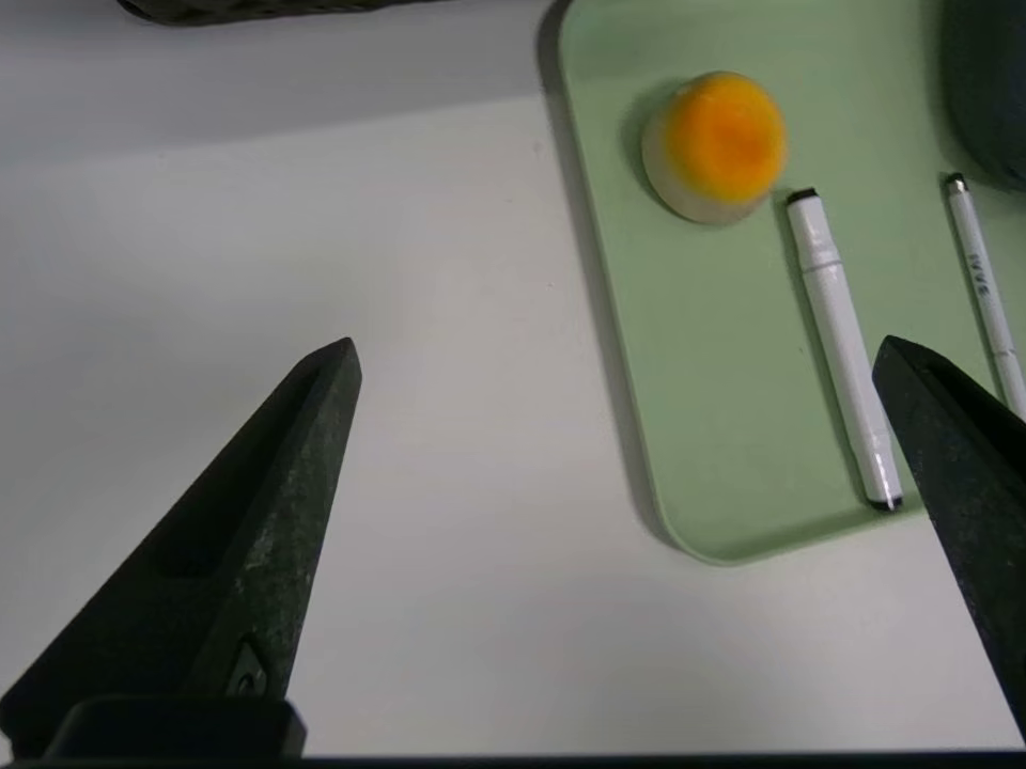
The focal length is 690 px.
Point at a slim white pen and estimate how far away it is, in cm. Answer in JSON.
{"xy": [822, 265], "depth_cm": 32.1}
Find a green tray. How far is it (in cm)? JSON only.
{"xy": [746, 450], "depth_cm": 31.9}
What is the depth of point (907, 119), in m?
0.342
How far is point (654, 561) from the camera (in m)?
0.311
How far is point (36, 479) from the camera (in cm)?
27.1
